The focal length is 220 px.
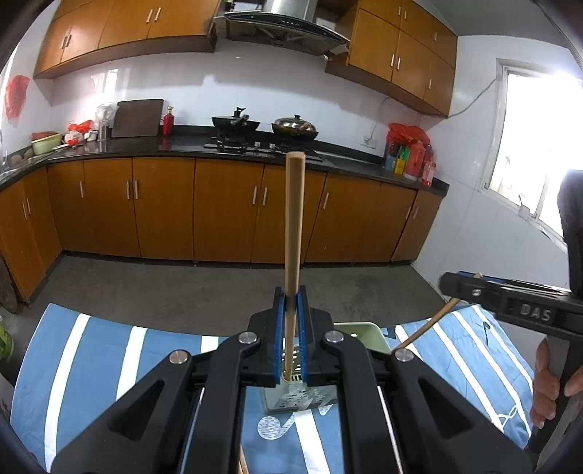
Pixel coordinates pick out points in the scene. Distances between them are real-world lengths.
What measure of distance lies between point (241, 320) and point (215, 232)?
0.546 metres

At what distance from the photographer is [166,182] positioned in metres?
1.078

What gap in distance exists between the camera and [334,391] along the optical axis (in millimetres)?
234

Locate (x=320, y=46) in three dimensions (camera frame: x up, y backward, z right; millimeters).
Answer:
(1341, -1154, 212)

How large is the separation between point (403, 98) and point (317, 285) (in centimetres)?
175.3

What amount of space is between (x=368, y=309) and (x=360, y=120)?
5.058 ft

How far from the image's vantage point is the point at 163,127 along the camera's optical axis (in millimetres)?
1310

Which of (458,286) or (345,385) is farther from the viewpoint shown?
(458,286)

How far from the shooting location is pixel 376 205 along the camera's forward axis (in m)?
1.500

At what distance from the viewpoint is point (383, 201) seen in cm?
149.7

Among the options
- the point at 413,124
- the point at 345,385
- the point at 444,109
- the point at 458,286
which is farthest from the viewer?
the point at 413,124

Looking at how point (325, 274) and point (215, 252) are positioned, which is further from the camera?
point (325, 274)

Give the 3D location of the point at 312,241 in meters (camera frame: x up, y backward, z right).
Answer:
(-0.029, -1.527, 0.147)

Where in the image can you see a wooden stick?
(293, 226)

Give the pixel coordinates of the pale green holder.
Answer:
(359, 335)

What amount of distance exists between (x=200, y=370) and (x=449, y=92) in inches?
93.36

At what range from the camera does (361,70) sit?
3.882 feet

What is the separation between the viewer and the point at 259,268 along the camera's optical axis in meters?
1.563

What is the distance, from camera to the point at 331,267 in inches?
68.88
